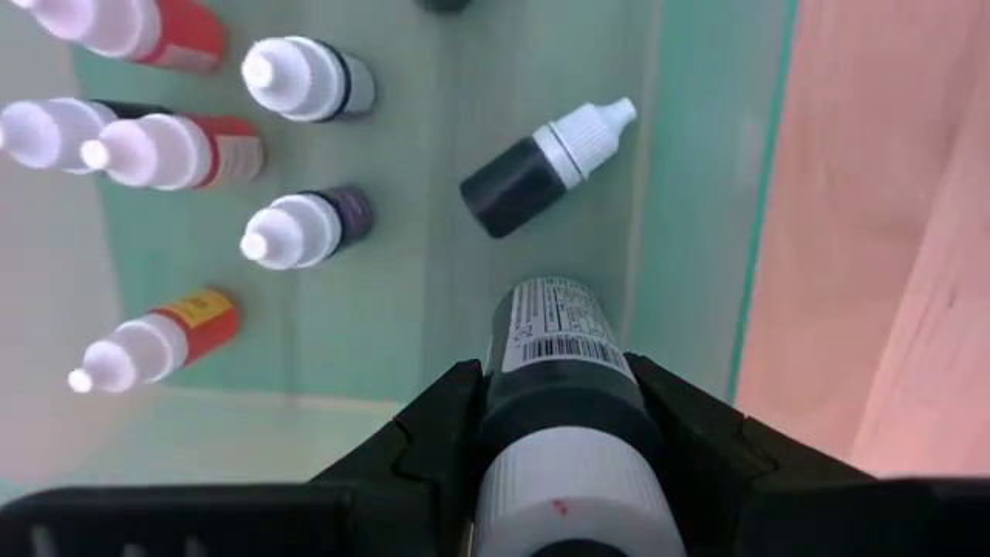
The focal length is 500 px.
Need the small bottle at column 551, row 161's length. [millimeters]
Around 50 mm.
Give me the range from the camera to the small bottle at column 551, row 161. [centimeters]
Around 12.6 cm.
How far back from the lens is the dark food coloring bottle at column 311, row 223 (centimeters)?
Around 12.6 cm.
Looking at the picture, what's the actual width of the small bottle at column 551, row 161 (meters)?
Around 0.017 m.
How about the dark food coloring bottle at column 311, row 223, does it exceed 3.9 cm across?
No.
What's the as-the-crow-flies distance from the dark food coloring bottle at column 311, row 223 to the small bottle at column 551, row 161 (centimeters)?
Around 6.2 cm.
